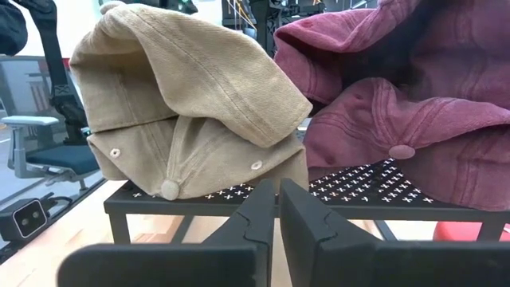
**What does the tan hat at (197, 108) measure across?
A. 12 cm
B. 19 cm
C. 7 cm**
B

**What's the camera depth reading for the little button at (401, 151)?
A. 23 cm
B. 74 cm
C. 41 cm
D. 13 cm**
A

